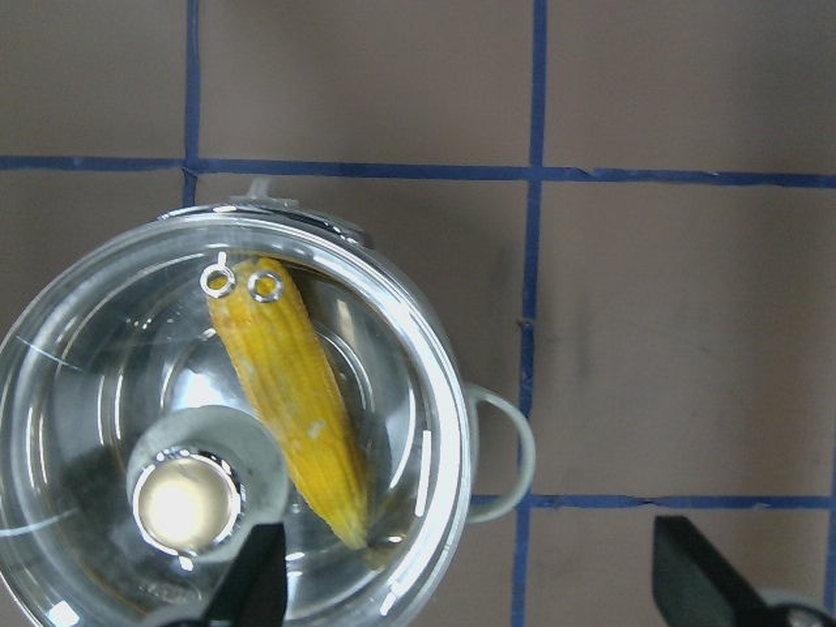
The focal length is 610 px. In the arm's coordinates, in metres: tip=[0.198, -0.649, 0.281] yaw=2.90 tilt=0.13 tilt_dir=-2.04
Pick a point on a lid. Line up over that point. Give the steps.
Lid: at (149, 444)
Going straight down, the gripper lands at: (437, 430)
Gap right in the picture: about -0.125 m
Gap up in the picture: about 0.006 m, ignoring height (the point only appears below the landing spot because of the viewpoint)
Picture right, in the arm's axes = (cos(yaw), sin(yaw)) = (cos(2.90), sin(2.90)) = (-0.971, 0.239)
Picture up, in the arm's axes = (-sin(yaw), cos(yaw)) = (-0.239, -0.971)
Move = gap right * picture right + gap up * picture up = -0.125 * (-0.971, 0.239) + 0.006 * (-0.239, -0.971) = (0.120, -0.036) m
New position = tip + move = (0.198, -0.649) + (0.120, -0.036) = (0.318, -0.685) m
Distance to move = sqrt(0.120^2 + (-0.036)^2) = 0.125 m
Lined up before moving (within 0.02 m)? 0.125 >= 0.02, so no
